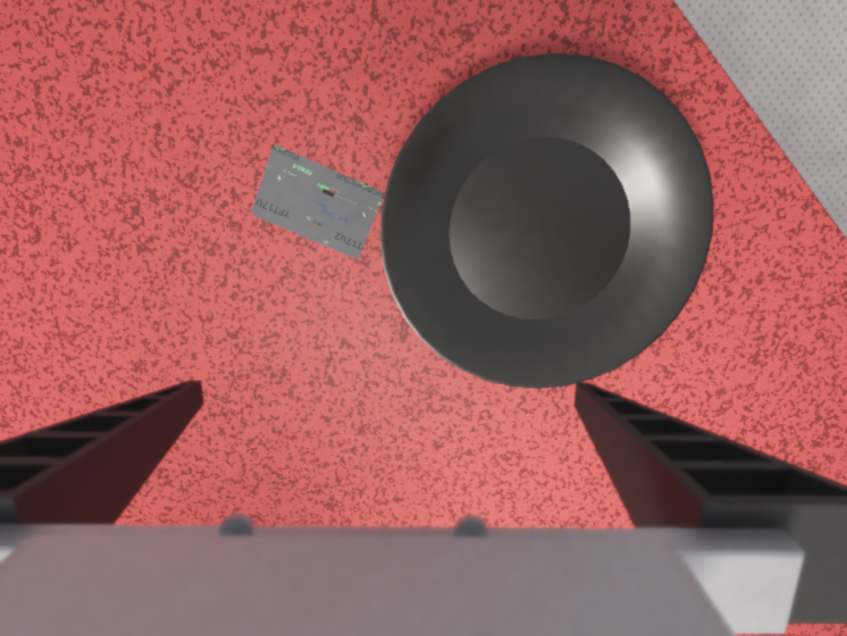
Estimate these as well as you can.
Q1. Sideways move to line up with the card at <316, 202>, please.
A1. Left: 6.9 centimetres

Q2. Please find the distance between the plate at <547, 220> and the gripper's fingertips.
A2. 26.4 centimetres

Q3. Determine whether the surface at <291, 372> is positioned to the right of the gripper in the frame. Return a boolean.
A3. False

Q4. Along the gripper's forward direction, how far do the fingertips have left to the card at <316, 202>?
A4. 24.8 centimetres

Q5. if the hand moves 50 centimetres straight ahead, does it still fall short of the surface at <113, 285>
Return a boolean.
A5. False

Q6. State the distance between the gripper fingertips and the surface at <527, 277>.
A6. 25.9 centimetres

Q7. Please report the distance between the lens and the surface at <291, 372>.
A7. 41.4 centimetres

